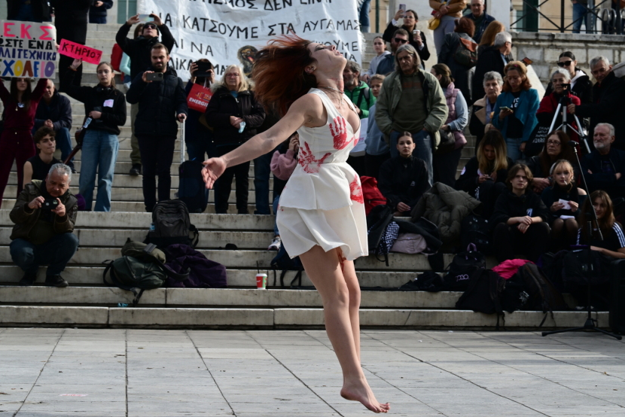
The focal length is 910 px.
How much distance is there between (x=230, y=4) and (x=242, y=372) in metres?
10.0

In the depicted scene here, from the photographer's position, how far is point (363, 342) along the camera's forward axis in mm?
8174

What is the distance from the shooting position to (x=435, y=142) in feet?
37.8

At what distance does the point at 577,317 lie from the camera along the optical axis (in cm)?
951

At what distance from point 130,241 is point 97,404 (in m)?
5.01

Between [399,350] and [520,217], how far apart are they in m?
3.12

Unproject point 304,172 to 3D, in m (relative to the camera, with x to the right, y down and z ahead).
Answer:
(-0.04, -0.19, 4.73)

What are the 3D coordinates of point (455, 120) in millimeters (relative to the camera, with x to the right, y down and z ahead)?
(1875, -1153, 12002)

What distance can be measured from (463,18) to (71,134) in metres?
6.46

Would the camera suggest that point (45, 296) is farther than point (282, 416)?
Yes

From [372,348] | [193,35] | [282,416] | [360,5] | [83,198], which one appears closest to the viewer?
[282,416]

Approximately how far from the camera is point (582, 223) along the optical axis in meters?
9.95

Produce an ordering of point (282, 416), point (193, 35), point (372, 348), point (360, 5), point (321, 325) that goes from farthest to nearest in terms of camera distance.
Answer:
point (360, 5), point (193, 35), point (321, 325), point (372, 348), point (282, 416)

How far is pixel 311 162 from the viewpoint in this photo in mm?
4727

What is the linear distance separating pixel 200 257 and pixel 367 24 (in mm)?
10604

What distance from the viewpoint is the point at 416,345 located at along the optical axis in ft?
26.5

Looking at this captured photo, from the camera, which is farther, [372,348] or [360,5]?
[360,5]

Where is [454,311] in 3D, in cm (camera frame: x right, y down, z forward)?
(147, 106, 943)

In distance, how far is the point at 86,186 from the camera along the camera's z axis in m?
11.3

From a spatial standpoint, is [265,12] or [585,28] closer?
[265,12]

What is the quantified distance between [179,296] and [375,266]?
2297mm

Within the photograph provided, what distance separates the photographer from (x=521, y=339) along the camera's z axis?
8682mm

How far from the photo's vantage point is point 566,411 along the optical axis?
15.6 ft
